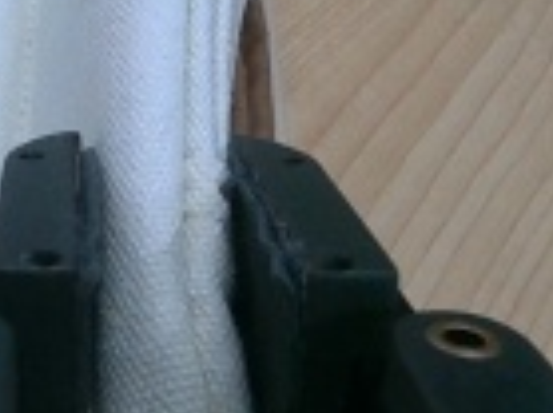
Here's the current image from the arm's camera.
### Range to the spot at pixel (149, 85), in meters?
0.11 m or so.

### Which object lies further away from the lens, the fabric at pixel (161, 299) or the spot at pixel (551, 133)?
The spot at pixel (551, 133), I'd say.

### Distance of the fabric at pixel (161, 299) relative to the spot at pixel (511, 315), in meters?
My estimate is 0.15 m.

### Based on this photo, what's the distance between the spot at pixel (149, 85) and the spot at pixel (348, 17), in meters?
0.16 m or so.

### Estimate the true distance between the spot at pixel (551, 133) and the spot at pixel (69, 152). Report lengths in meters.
My estimate is 0.20 m.

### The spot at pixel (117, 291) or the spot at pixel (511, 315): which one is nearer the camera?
The spot at pixel (117, 291) is nearer the lens.

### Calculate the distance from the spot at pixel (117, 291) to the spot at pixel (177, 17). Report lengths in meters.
About 0.04 m.

